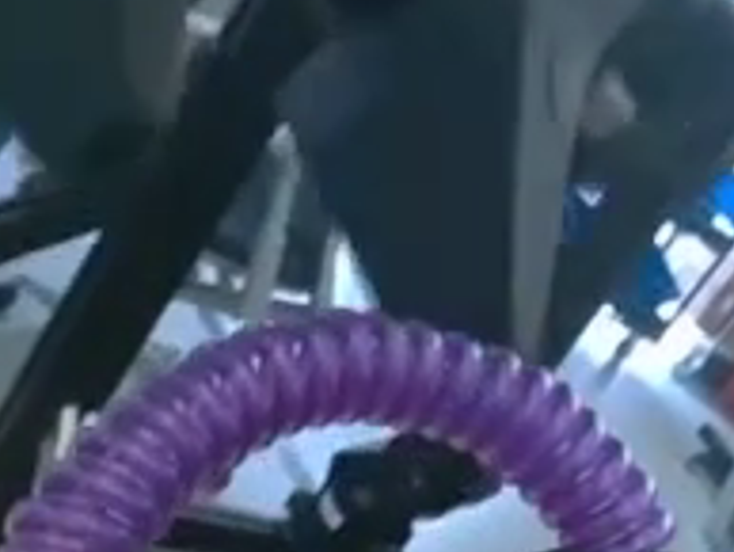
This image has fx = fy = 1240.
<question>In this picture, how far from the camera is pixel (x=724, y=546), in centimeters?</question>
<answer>290.2</answer>
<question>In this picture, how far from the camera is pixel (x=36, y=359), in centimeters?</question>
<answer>61.1</answer>
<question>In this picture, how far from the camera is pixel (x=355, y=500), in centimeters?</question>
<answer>77.6</answer>
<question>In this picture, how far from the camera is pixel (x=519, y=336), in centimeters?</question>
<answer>12.8</answer>
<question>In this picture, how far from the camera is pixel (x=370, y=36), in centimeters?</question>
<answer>17.6</answer>
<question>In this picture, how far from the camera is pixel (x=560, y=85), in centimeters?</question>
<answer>15.7</answer>
